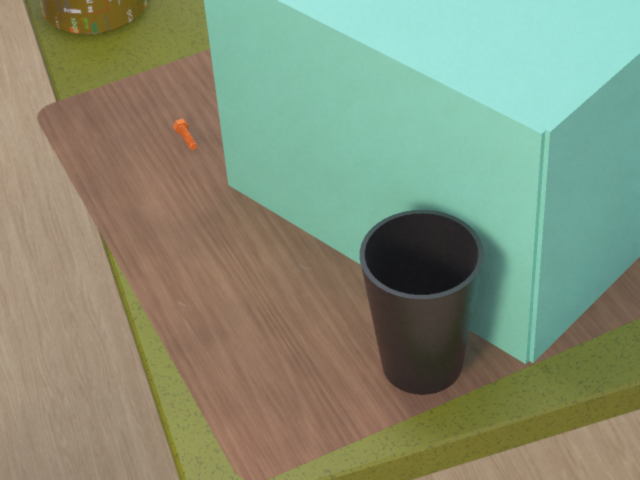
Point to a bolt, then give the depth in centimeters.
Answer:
(184,131), 110.4 centimeters

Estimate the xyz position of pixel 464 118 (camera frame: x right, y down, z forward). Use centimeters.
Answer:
(8.1, -6.8, 84.4)

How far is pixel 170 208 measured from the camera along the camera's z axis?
1058mm

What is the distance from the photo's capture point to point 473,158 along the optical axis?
85.9 centimetres

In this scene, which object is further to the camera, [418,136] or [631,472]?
[631,472]

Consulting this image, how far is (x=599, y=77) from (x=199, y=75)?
0.409m

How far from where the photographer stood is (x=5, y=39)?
8.946ft

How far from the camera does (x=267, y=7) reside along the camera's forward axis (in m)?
0.914

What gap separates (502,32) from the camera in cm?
86.9

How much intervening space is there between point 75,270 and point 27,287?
3.02 inches

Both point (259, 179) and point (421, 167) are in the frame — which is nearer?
point (421, 167)

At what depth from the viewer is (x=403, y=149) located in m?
0.901

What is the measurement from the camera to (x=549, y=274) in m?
0.897

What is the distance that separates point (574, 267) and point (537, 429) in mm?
102

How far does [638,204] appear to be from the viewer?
0.956 m

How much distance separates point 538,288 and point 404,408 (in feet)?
0.365

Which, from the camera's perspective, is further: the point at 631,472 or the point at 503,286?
the point at 631,472

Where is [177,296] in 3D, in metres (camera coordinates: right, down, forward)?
(-0.094, 0.037, 0.999)
